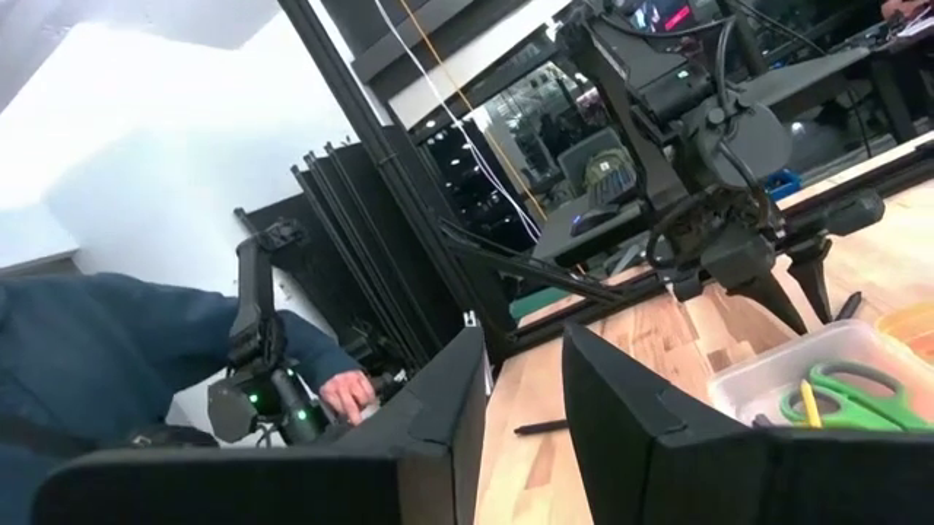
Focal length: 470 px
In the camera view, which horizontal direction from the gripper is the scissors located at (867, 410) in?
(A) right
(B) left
A
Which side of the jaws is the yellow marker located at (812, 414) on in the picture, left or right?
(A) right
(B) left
A
